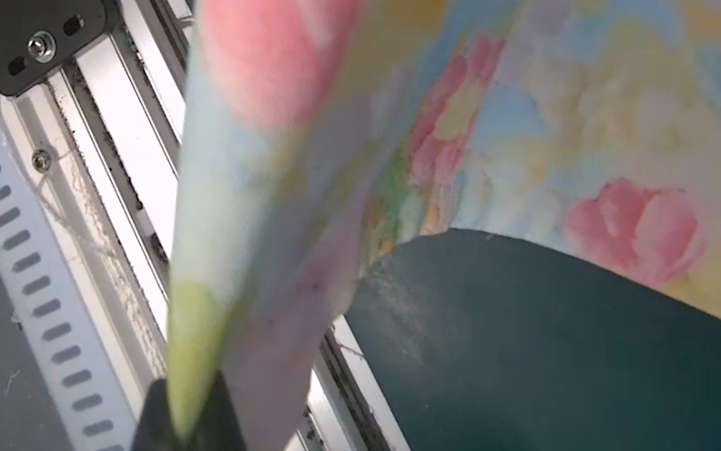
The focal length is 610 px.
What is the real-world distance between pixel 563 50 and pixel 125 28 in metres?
0.16

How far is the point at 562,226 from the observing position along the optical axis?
23.2 cm

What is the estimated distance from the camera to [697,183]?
220 millimetres

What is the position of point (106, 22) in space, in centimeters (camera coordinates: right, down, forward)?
(-10.1, -7.5, 22.8)

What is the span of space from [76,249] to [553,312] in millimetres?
187

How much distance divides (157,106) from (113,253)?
0.07 meters

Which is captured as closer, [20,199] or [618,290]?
[618,290]

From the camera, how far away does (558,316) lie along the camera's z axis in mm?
243

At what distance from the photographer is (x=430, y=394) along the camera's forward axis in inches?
10.17

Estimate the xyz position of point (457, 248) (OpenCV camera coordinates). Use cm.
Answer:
(3.1, 0.5, 24.1)

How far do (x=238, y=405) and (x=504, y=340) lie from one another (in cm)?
16.2

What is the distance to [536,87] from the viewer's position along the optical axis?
0.22 m

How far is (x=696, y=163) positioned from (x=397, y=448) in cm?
13.6

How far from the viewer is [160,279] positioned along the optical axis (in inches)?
10.46

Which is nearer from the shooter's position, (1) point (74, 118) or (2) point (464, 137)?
(2) point (464, 137)

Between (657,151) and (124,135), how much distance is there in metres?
0.19

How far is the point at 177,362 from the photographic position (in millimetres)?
87

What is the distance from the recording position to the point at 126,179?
25.6 centimetres

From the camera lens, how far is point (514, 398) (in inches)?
9.99

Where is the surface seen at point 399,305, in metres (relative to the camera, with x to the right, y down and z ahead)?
(0.011, 0.025, 0.250)

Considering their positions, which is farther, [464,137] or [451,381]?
[451,381]
